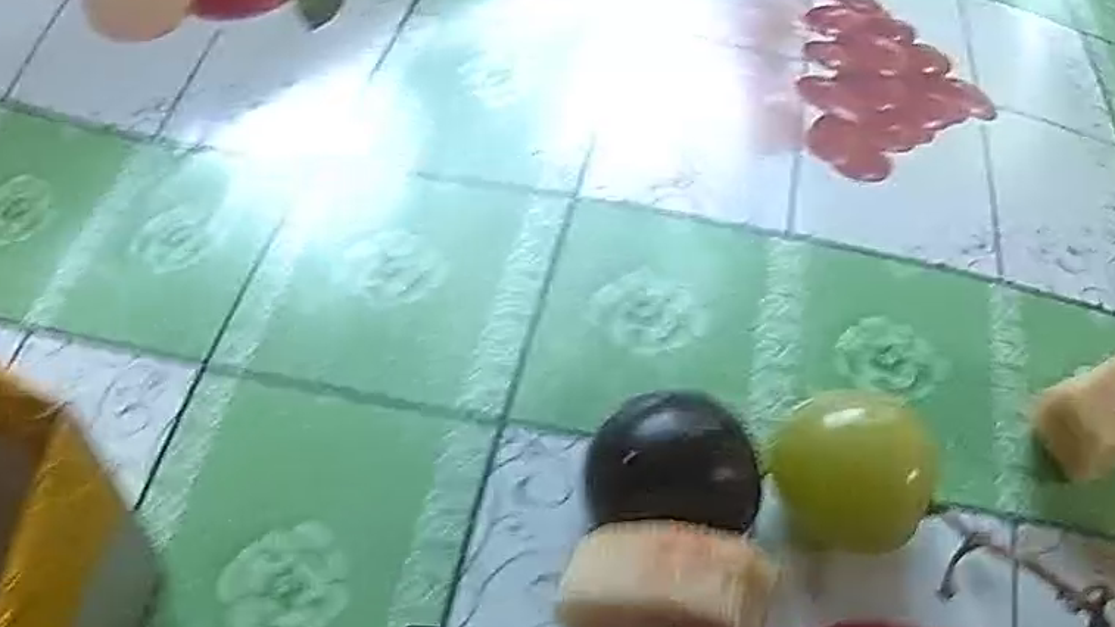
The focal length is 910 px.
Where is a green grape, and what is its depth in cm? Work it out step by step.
Location: (852, 465)
Endpoints: (768, 473), (937, 473)
Size in pixels = 937 - 768 = 169 px
True size ≈ 2.8 cm
Depth = focal length · true size / size in pixels = 910 · 2.8 / 169 = 15.1 cm
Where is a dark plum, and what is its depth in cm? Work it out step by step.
Location: (675, 462)
Endpoints: (585, 457), (761, 464)
Size in pixels = √((761 - 585)² + (464 - 457)²) = 176 px
True size ≈ 2.7 cm
Depth = focal length · true size / size in pixels = 910 · 2.7 / 176 = 14.0 cm
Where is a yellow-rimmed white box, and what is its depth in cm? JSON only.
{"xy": [31, 536], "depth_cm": 9.6}
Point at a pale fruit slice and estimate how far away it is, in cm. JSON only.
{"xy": [667, 590], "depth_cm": 12.1}
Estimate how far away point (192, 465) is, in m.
0.148
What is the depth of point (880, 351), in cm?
17.7
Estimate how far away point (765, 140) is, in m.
0.206
